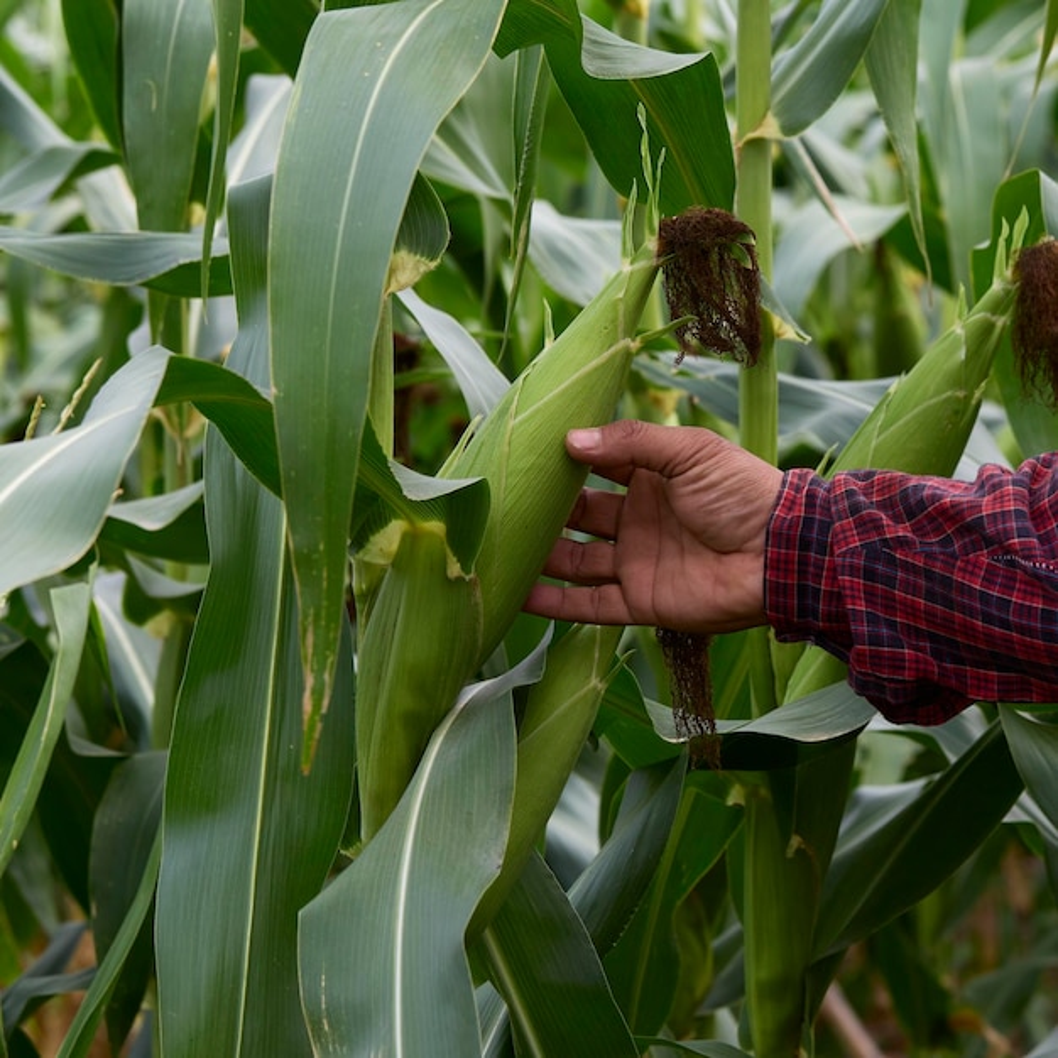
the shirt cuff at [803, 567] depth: 1.34 meters
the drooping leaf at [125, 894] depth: 1.60 meters
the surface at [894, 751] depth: 2.02 meters
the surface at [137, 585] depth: 1.68 meters
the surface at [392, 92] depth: 1.12 meters
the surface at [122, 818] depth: 1.60 meters
